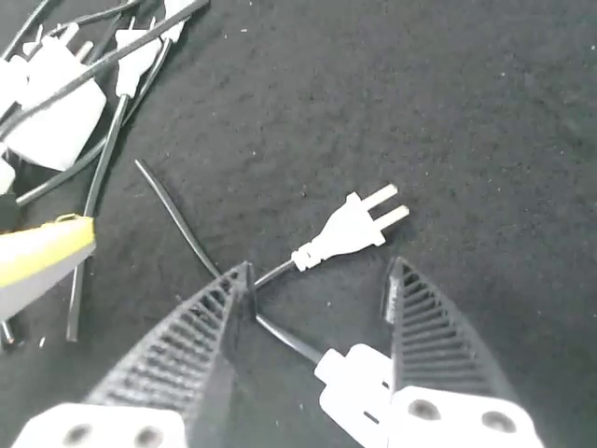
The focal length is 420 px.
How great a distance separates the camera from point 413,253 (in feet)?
0.602

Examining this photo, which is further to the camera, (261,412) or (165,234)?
(165,234)

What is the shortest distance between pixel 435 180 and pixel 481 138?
31 millimetres

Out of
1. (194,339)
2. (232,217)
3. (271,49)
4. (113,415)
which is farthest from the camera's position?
(271,49)

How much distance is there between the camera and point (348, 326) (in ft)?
0.576

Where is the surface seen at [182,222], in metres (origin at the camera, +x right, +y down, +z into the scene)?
(-0.053, 0.002, 0.202)

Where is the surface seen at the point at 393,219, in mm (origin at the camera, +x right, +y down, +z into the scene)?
(44, 1, 187)

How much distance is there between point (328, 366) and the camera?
168 mm

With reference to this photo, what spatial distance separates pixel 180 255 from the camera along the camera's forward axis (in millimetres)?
197

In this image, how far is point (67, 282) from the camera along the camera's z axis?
0.199 meters

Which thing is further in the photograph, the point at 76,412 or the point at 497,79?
the point at 497,79

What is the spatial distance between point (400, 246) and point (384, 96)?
8.0 centimetres

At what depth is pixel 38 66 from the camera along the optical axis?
8.97 inches

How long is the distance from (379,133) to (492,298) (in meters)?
0.091

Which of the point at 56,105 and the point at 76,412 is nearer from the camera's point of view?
the point at 76,412

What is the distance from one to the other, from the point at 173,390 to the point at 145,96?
0.623 ft

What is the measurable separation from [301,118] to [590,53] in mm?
147

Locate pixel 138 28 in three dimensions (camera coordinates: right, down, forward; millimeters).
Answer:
(-91, -111, 249)

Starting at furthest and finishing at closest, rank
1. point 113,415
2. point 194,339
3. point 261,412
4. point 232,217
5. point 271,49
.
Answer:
point 271,49 > point 232,217 > point 261,412 > point 194,339 > point 113,415

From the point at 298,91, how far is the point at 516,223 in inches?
4.82

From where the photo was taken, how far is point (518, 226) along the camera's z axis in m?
0.182

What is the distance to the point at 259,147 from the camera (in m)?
0.213

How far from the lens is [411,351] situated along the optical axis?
0.310 ft
